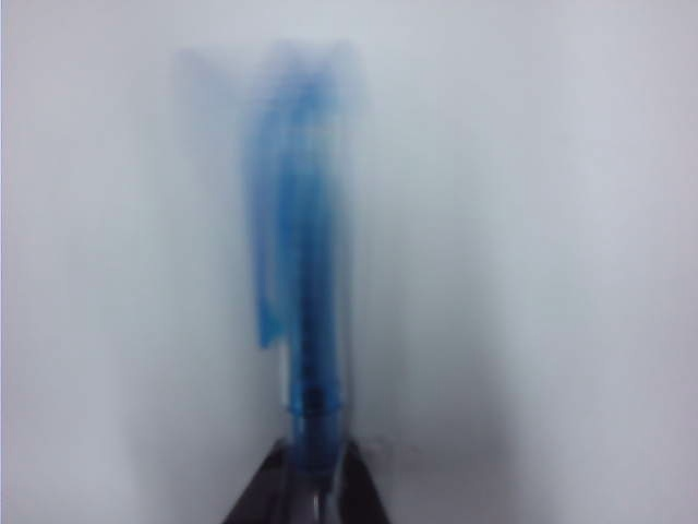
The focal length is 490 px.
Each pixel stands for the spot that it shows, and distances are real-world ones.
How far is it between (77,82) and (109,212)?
0.023 m

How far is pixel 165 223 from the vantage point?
0.092 meters

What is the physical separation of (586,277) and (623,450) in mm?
36

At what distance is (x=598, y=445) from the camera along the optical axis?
98 millimetres

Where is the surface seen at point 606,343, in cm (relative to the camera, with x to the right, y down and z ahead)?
(4.8, 1.6, 9.5)

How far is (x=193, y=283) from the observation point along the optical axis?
0.094 m

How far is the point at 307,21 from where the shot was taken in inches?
3.39

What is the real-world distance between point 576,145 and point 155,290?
3.23 inches

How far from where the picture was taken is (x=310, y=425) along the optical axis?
95mm

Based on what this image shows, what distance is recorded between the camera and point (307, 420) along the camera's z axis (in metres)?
0.095

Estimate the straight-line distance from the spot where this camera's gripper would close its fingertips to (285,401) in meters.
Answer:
0.011

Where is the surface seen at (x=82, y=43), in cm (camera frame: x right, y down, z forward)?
(-4.8, -3.8, 8.7)

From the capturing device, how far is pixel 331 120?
8.9cm

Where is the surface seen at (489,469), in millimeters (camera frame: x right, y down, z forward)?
(27, 42, 100)

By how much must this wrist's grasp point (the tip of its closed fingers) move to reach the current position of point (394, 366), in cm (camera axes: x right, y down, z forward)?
(1.6, -1.7, 0.1)

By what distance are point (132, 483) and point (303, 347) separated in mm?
46

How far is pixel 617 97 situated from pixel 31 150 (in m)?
0.105

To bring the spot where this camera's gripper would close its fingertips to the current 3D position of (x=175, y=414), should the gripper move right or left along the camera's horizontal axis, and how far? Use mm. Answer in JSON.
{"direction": "left", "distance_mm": 27}

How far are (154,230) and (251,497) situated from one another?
0.050 m

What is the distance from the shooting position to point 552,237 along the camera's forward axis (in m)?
0.092

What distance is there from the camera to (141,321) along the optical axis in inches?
3.76
